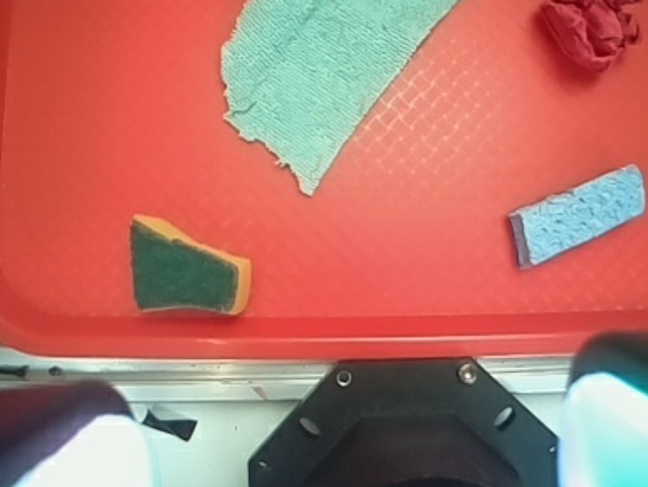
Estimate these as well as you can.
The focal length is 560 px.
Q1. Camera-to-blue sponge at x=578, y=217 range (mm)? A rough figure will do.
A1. That's 279 millimeters.

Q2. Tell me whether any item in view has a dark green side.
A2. Yes, one does.

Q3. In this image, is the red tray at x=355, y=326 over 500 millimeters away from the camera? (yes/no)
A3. no

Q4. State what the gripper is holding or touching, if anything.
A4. The gripper does not appear to be holding or touching anything.

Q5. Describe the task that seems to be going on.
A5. The gripper seems to be set up to pick up or sort the sponges and cloths lying in a red tray.

